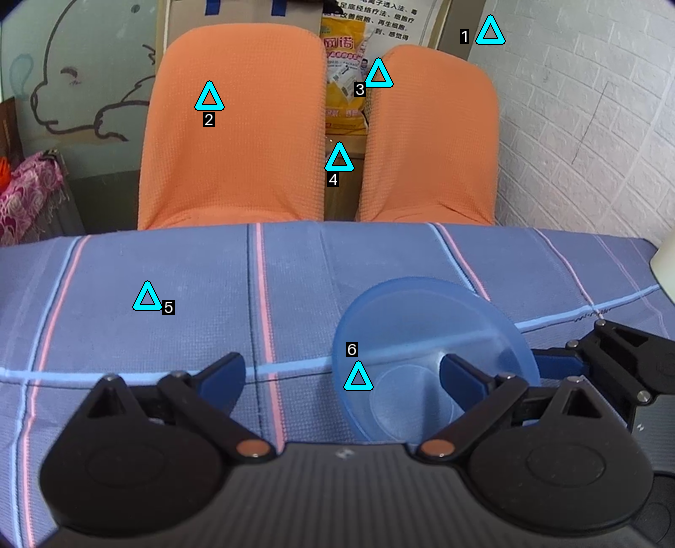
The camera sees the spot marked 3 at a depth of 56 cm.
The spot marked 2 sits 46 cm from the camera.
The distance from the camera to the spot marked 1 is 75 cm.
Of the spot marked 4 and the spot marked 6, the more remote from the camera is the spot marked 4.
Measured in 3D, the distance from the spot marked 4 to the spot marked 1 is 75 cm.
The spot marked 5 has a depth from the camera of 17 cm.
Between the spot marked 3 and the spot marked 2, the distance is 35 cm.
